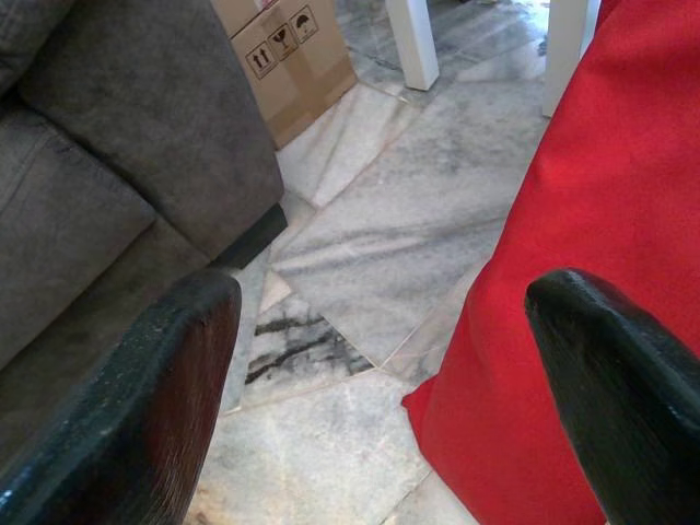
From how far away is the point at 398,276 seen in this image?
697 millimetres

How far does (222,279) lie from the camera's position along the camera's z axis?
3.65 inches

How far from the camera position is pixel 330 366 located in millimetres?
658

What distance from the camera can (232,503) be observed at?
1.980 ft

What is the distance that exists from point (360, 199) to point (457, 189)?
171 mm

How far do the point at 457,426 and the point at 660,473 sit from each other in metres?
0.402

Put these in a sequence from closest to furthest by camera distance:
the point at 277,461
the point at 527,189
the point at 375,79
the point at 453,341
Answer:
the point at 527,189 → the point at 453,341 → the point at 277,461 → the point at 375,79

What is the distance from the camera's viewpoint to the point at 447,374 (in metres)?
0.432

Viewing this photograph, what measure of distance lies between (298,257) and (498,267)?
50.0 cm

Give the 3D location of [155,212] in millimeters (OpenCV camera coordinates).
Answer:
(-265, -66, 601)

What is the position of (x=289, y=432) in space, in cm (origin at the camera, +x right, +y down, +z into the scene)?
(-8.8, 24.3, 62.8)

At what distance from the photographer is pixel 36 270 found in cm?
50.7

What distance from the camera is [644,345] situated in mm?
67

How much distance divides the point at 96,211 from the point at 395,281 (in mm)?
417

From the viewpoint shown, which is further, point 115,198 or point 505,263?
point 115,198

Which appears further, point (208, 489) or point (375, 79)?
point (375, 79)

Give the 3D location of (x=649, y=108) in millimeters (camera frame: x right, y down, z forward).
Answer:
(153, -78, 225)

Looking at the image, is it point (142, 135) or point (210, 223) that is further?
point (210, 223)

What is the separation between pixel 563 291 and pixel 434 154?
738 mm

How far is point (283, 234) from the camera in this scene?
2.667ft

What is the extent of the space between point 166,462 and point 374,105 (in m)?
0.911

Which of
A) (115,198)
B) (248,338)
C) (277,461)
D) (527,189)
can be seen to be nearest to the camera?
(527,189)

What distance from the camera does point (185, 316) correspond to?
0.074m
